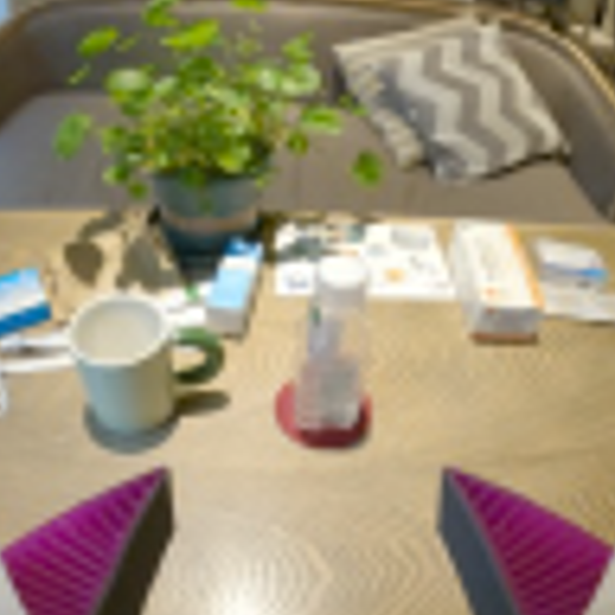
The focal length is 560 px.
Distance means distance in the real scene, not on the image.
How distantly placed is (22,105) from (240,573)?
150.8cm

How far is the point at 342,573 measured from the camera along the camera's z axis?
0.392 m

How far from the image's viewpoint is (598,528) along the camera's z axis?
41.7 cm

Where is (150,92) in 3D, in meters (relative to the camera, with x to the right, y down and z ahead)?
(-0.149, -0.201, 0.489)

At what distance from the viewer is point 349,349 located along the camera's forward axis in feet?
1.422

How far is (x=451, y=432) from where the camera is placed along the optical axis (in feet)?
1.635

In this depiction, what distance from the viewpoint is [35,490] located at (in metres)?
0.418

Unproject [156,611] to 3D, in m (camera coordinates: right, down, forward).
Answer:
(-0.109, 0.224, 0.356)

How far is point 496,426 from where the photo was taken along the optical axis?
50.3 cm

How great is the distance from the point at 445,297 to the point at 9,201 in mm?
905

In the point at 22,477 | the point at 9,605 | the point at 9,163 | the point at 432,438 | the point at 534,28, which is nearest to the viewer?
the point at 9,605

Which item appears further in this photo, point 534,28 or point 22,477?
point 534,28

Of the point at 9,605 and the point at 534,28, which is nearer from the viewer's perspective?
the point at 9,605

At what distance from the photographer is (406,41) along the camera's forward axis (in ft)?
4.484

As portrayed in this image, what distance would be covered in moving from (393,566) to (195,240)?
16.37 inches

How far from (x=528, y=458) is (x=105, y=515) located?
441mm

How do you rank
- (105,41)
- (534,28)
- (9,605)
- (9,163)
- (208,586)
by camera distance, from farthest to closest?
(534,28)
(9,163)
(105,41)
(208,586)
(9,605)

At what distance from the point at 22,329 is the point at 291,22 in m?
1.233

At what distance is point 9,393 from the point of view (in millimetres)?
488

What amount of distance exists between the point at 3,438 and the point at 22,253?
0.292m

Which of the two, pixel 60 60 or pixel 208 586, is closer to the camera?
pixel 208 586

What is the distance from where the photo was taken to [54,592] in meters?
0.091

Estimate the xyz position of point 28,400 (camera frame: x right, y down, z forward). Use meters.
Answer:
(-0.266, 0.093, 0.486)
